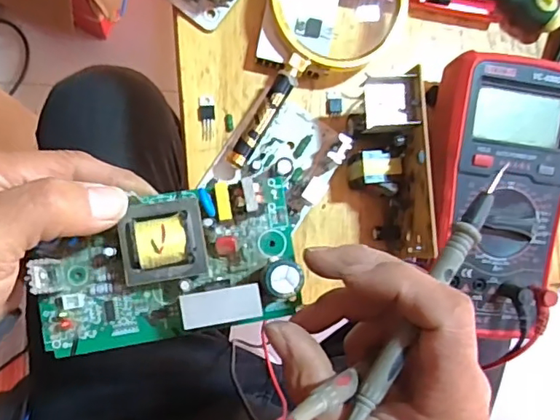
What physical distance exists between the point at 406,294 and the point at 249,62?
22.5cm

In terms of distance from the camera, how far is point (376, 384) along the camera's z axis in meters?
0.219

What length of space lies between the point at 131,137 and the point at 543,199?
316 mm

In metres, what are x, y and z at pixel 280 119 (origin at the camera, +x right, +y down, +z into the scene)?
(0.000, -0.061, 0.373)

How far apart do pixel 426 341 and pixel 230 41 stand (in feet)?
0.827

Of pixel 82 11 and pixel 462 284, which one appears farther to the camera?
pixel 82 11

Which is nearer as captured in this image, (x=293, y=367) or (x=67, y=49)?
(x=293, y=367)

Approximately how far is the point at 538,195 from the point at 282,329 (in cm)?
21.4

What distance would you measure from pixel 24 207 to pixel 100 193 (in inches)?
1.29

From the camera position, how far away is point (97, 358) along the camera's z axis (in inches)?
17.65

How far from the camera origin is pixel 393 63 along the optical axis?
39.0 cm

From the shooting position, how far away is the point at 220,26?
375 millimetres

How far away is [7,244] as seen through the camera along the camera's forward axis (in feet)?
0.661

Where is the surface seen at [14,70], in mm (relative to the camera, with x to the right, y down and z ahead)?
(-443, -229, 901)

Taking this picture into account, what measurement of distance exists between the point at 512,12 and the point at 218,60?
21.3cm

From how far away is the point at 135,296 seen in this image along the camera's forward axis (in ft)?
0.843

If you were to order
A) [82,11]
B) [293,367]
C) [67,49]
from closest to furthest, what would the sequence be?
[293,367], [82,11], [67,49]

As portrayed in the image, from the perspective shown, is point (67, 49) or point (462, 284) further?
point (67, 49)

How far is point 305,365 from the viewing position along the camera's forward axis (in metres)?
0.229

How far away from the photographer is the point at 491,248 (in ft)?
1.154

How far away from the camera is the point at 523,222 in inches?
13.79

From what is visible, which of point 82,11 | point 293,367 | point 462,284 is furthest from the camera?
point 82,11

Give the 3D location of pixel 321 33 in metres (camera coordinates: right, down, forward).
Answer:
(0.028, -0.118, 0.366)
